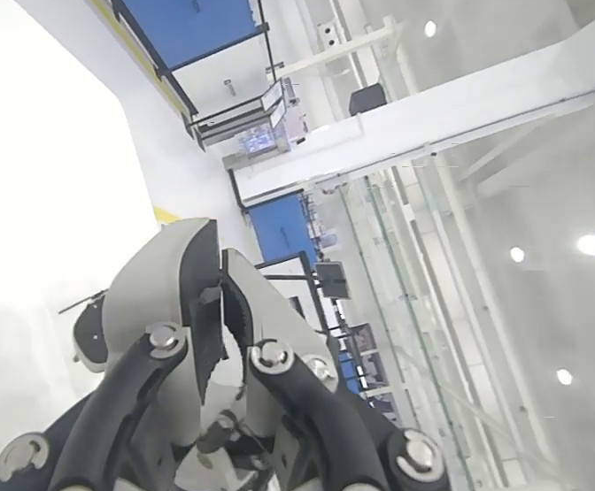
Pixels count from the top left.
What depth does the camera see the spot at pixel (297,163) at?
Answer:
~321.1 cm
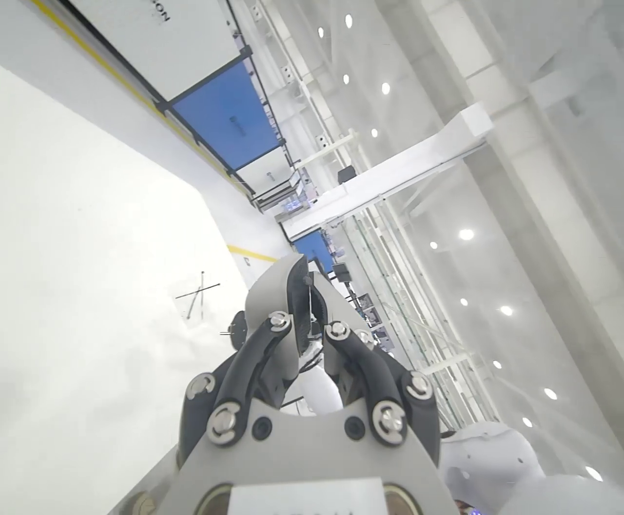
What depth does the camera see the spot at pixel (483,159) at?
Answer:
~263.2 cm
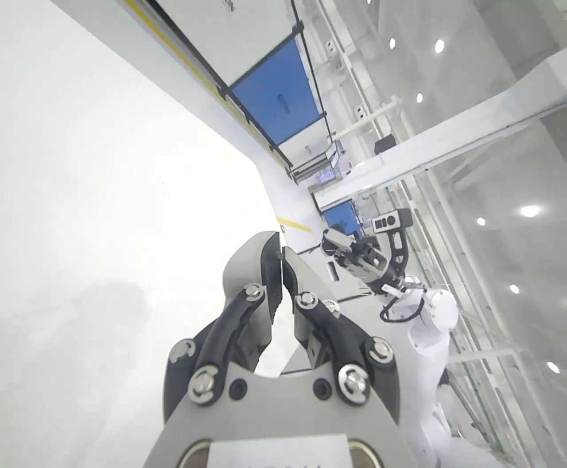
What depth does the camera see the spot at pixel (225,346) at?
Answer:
~6.8 cm
